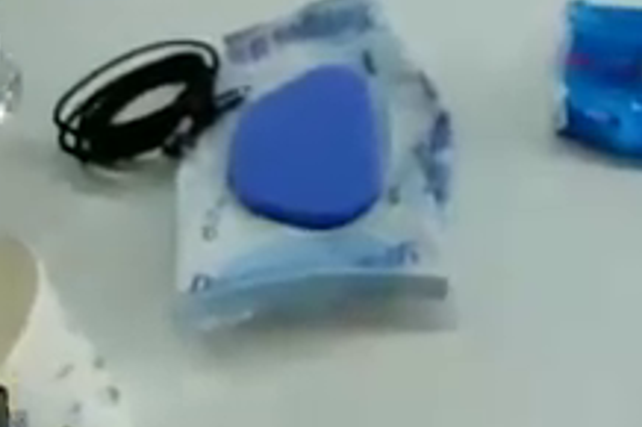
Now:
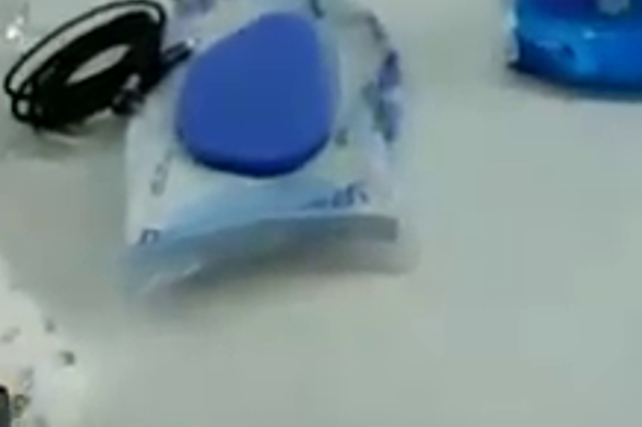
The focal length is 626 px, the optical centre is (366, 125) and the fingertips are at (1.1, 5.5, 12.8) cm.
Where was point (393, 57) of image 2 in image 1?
[444, 117]
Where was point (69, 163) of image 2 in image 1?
[116, 199]
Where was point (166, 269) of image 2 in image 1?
[217, 315]
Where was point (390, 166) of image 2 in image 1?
[440, 226]
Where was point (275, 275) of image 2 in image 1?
[325, 326]
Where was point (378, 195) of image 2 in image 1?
[428, 255]
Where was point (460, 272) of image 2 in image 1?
[505, 332]
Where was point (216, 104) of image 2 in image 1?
[269, 155]
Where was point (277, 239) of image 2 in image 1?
[329, 294]
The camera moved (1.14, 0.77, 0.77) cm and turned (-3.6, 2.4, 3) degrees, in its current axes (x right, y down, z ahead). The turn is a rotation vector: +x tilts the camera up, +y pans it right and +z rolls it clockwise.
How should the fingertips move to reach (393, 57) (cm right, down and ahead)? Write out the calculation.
Match in image 1: (444, 117)
Lens distortion: small
With the camera's turn undone = (444, 117) rotated by (3.6, -2.4, -3) degrees = (416, 74)
Disparity in x = 416 - 393 = 23 px
Pixels from centre = 416 - 366 = 50 px
Depth = (focal length * move right - pixels from centre * move ahead) / disparity = (626 * 1.14 - 50 * 0.77) / 23 = (713.64 - 38.5) / 23 = 675.14 / 23 = 29.4 cm
Right of the camera = (x - centre x) * depth / focal length = (393 - 366) * 29.4 / 626 = 1.3 cm
Down from the camera = (y - centre y) * depth / focal length = (57 - 125) * 29.4 / 626 = -3.2 cm
From the fingertips = (right, down, depth) - fingertips = (1.3, -3.2, 29.4) - (1.1, 5.5, 12.8) = (0.2, -8.7, 16.6) cm
If I closed now, would that point be between the fingertips? no
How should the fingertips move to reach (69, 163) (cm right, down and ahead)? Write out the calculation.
Match in image 1: (116, 199)
Lens distortion: too large to triangulate
Depth by eye: about 29.7 cm
Right of the camera: about -15.4 cm
Down from the camera: about 2.0 cm
From the fingertips = (right, down, depth) - fingertips = (-15.4, 2.0, 29.7) - (1.1, 5.5, 12.8) = (-16.5, -3.5, 16.9) cm
If I closed now, would that point be between the fingertips? no
